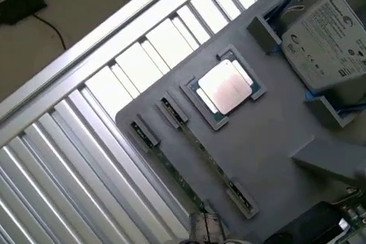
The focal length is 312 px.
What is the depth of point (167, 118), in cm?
28.9
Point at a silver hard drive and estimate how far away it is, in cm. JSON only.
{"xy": [334, 40], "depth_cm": 22.0}
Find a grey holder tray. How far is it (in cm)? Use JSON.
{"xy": [274, 150], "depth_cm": 31.1}
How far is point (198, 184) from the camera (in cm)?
31.4
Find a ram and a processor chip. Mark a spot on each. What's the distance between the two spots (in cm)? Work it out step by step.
Ram: pixel (191, 164), depth ≈ 31.3 cm
Processor chip: pixel (225, 87), depth ≈ 29.7 cm
Difference in the image plane ≈ 8.1 cm
Depth difference = 31.3 − 29.7 = 1.6 cm
Straight-line distance = √(difference in the image plane² + depth difference²) = √(8.1² + 1.6²) = 8.3 cm
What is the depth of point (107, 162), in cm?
32.5
